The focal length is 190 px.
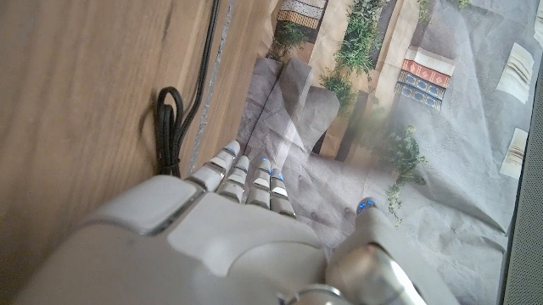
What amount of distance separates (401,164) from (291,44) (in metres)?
0.446

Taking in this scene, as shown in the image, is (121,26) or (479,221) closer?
(121,26)

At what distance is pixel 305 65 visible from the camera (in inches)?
20.96

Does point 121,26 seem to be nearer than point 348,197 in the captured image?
Yes

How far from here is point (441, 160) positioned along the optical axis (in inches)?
21.23

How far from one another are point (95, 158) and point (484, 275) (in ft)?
2.869

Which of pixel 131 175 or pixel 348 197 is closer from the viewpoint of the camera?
pixel 131 175

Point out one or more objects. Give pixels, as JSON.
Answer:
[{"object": "coiled cord", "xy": [170, 127]}]

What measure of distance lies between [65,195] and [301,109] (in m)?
0.512

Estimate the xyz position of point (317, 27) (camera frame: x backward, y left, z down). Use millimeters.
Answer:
(-541, -123, -349)

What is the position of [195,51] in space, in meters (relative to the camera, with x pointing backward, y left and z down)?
(-0.209, 0.088, -0.111)

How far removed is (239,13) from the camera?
32.4cm

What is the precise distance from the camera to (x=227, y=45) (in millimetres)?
302

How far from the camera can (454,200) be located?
0.548 meters

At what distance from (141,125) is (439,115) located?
0.710m

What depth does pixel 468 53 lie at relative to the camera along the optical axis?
0.547 metres

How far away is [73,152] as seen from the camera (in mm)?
105

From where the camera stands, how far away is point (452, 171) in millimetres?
541
